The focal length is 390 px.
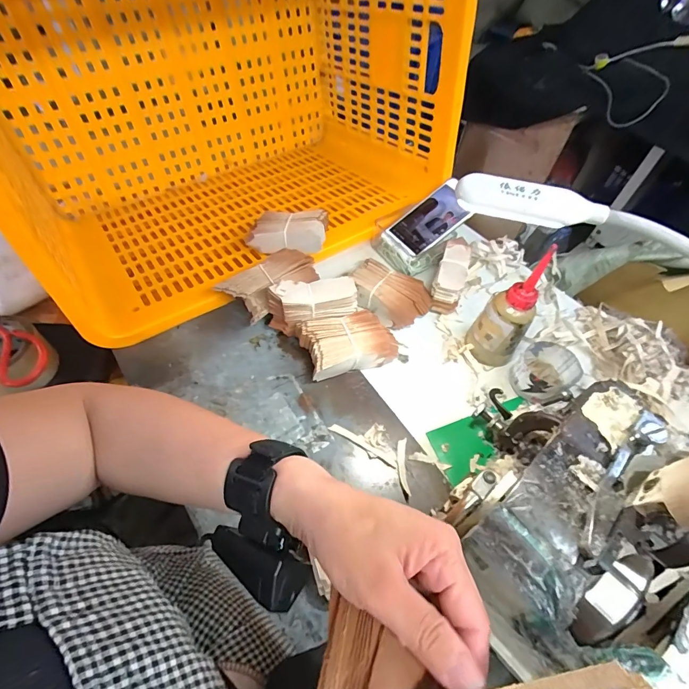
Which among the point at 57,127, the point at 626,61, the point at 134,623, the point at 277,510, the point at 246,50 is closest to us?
the point at 134,623

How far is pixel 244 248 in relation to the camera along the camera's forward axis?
1.989 feet

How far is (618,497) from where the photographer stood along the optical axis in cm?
29.7

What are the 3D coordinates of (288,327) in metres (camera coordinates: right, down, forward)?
(-0.075, -0.022, 0.517)

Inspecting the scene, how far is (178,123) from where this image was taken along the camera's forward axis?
2.358ft

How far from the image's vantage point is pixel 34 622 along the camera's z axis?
0.154m

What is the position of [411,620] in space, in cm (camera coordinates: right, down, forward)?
(3.1, 12.8, 18.1)

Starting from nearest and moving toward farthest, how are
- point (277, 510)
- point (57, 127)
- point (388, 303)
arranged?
point (277, 510)
point (388, 303)
point (57, 127)

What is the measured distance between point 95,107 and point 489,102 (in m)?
1.427

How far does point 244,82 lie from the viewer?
0.729m

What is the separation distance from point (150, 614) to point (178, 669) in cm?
2.6

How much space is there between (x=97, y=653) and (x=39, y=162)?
2.448ft

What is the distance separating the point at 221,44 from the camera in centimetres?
66.3

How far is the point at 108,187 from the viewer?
2.309 feet

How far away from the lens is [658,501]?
23.5 cm

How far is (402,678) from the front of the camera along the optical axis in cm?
18.1

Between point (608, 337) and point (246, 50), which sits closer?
point (608, 337)

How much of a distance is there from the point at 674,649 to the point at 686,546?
0.109m

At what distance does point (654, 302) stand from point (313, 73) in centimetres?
104.5

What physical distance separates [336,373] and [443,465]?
0.552ft

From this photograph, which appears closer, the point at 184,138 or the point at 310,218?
the point at 310,218

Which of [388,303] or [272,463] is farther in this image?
[388,303]

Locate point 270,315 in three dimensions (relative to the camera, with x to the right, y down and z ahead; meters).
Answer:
(-0.099, -0.039, 0.521)
